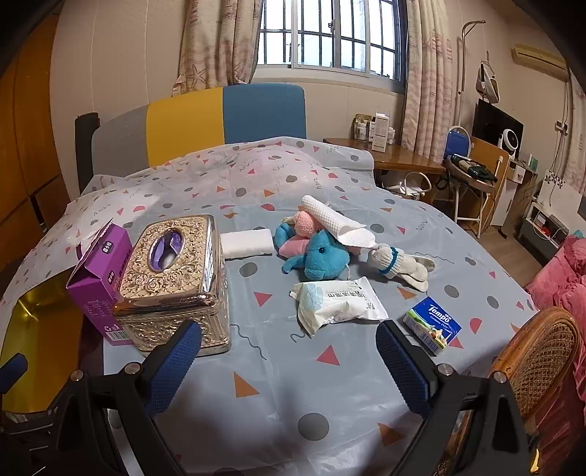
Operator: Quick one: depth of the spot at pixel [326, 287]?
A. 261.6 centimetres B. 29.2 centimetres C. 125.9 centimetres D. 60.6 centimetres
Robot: B
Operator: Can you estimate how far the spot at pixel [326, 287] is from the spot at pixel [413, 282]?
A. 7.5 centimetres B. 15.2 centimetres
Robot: B
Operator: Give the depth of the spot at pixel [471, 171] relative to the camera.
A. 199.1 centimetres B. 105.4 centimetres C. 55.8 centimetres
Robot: B
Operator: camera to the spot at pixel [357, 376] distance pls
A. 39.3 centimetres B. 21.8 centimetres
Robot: B
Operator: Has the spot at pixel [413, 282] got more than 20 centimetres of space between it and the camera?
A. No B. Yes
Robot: B
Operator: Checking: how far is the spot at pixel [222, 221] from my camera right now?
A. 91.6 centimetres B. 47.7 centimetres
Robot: B
